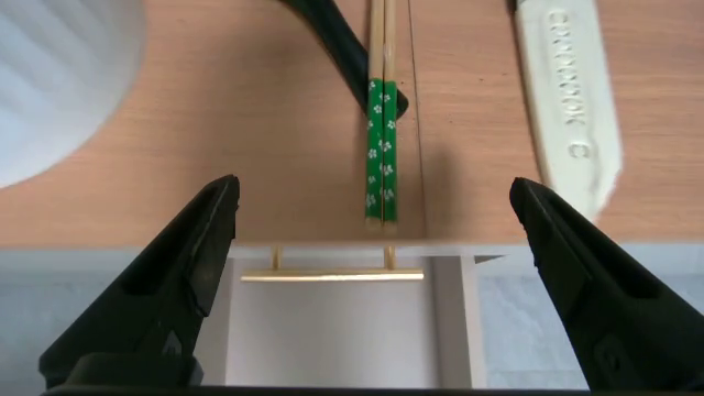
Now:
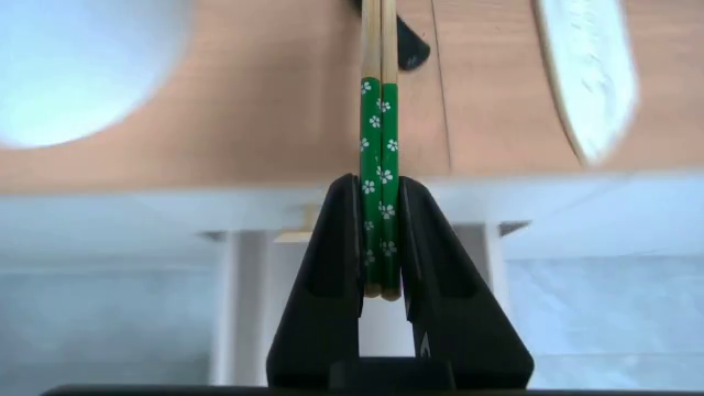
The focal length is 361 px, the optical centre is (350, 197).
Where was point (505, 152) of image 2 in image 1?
[483, 215]
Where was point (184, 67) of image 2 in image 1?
[139, 101]
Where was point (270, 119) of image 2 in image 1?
[232, 166]
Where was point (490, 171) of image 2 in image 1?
[466, 235]
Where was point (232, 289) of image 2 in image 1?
hidden
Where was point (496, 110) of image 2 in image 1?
[475, 168]
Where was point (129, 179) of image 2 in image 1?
[69, 231]
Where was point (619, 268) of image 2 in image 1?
hidden
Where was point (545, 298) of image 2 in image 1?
[517, 313]
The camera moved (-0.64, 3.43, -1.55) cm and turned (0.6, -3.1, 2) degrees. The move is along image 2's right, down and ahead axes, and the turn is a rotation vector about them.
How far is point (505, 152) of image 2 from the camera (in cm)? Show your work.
Same point in image 1: (483, 215)
Lens distortion: small
Corrected for the turn = (483, 215) rotated by (-0.6, 3.1, -2) degrees = (506, 214)
Parallax in y = 214 - 152 = 62 px
Pixels from centre = 214 - 197 = 17 px
Depth = (focal length × move down - pixels from centre × move ahead) / parallax = (361 × 3.43 - 17 × (-1.55)) / 62 = (1238.23 - (-26.35)) / 62 = 1264.58 / 62 = 20.4 cm
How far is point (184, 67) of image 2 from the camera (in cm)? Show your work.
Same point in image 1: (139, 101)
Lens distortion: small
Corrected for the turn = (139, 101) rotated by (-0.6, 3.1, -2) degrees = (162, 115)
Parallax in y = 115 - 67 = 48 px
Pixels from centre = 115 - 197 = -82 px
Depth = (focal length × move down - pixels from centre × move ahead) / parallax = (361 × 3.43 - (-82) × (-1.55)) / 48 = (1238.23 - 127.1) / 48 = 1111.13 / 48 = 23.1 cm
